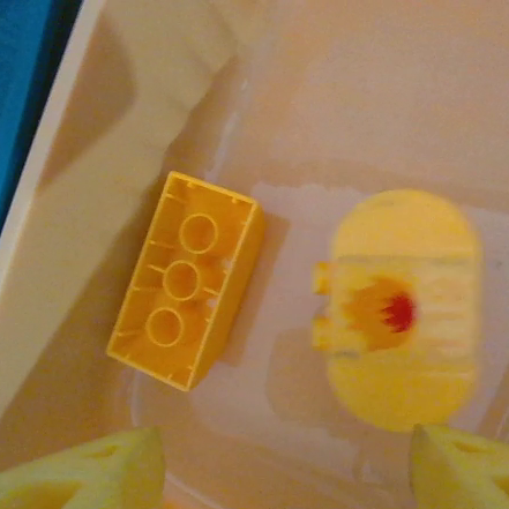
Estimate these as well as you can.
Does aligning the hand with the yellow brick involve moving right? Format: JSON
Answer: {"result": false}
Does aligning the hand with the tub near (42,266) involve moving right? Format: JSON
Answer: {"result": false}
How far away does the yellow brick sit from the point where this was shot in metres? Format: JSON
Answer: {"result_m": 0.144}
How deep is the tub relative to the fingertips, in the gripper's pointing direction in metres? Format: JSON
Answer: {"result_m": 0.039}
